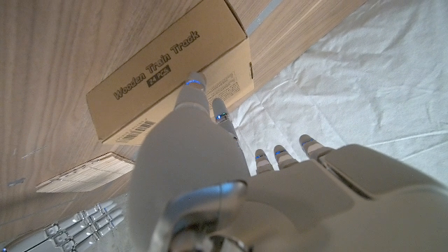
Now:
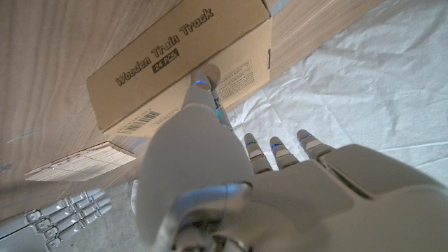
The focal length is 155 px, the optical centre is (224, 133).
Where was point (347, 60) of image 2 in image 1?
[332, 62]
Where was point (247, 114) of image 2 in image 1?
[242, 118]
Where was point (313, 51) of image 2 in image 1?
[300, 55]
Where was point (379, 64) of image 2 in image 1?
[360, 64]
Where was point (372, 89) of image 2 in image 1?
[357, 87]
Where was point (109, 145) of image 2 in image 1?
[112, 155]
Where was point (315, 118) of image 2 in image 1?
[306, 118]
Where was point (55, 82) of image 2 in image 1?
[64, 102]
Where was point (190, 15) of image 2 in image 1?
[177, 39]
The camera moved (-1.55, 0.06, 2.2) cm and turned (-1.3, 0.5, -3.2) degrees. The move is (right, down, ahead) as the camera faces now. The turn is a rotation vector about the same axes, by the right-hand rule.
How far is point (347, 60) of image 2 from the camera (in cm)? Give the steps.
Match in image 1: (332, 62)
Lens distortion: small, but non-square pixels can throw off triangulation
Estimated depth: about 38.7 cm
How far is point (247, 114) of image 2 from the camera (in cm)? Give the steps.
Match in image 1: (242, 118)
Lens distortion: small
Corrected for the turn = (242, 118) rotated by (1.3, -0.5, 3.2) degrees = (242, 115)
Parallax in x = 242 - 247 = -5 px, too small to triangulate
Estimated depth: about 53.2 cm
